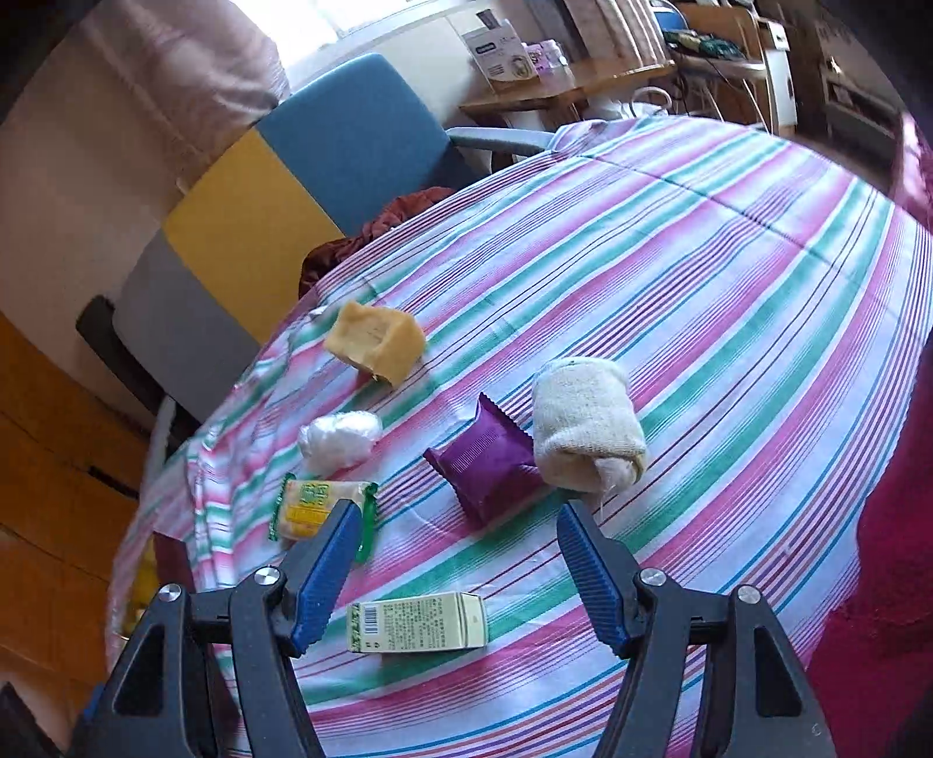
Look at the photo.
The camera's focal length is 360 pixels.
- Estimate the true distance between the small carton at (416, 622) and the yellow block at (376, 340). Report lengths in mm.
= 213
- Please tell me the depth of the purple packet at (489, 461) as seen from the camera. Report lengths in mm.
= 190
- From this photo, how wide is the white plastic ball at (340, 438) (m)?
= 0.042
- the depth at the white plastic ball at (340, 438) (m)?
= 0.260
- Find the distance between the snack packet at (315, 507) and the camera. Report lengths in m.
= 0.247
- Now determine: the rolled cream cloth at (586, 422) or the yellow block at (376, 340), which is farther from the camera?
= yellow block
